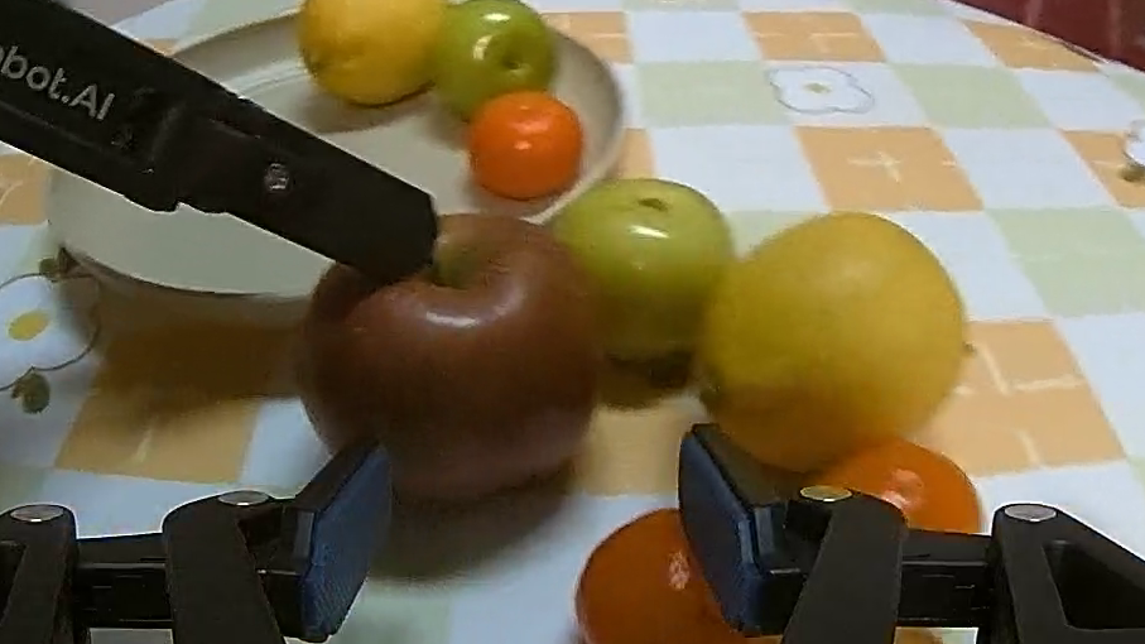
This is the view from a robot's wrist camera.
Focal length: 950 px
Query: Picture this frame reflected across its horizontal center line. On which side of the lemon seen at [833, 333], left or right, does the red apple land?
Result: left
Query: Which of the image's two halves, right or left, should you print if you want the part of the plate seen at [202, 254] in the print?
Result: left
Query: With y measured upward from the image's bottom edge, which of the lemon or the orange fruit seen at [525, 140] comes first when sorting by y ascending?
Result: the lemon
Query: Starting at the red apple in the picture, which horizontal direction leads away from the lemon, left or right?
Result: left
